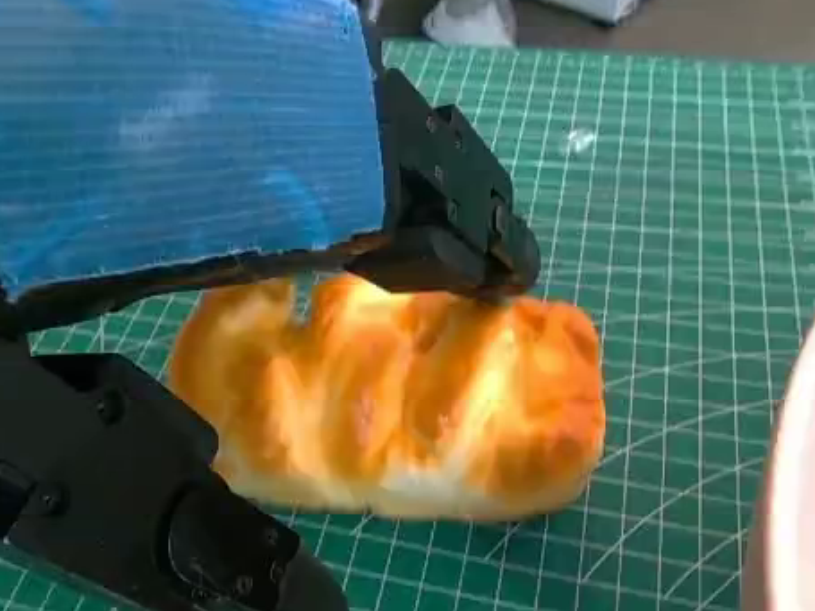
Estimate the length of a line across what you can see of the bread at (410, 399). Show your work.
Real size ≈ 10.3 cm
Edge pixels: (170, 378), (605, 417)
Size in the image = sqrt((605 - 170)^2 + (417 - 378)^2) = 437 px
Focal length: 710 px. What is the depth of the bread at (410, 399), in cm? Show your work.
Distance from the camera = focal length * real size / size in the image = 710 * 10.3 / 437 = 16.7 cm
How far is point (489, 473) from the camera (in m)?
0.156
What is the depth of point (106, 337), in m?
0.239
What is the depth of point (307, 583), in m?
0.102
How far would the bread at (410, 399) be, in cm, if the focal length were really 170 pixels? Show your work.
Distance from the camera = focal length * real size / size in the image = 170 * 10.3 / 437 = 4.0 cm
